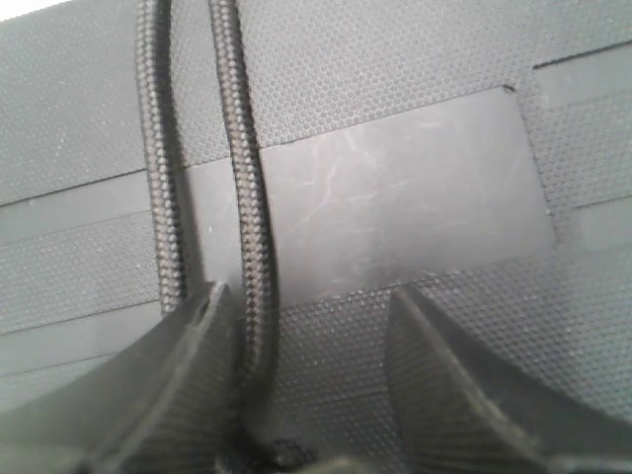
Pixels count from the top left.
- What distance separates the black case at [415, 207] from the camera?
Options: 7 cm | 13 cm
- 13 cm
- Where along the depth axis is point [268, 270], counting from the camera?
Options: 13 cm | 4 cm | 7 cm | 2 cm
- 13 cm
- Point [376, 214] — depth?
Options: 13 cm | 6 cm | 9 cm | 4 cm
- 13 cm
- i need the depth for point [210, 100]
Options: 2 cm | 7 cm | 14 cm | 3 cm
- 14 cm
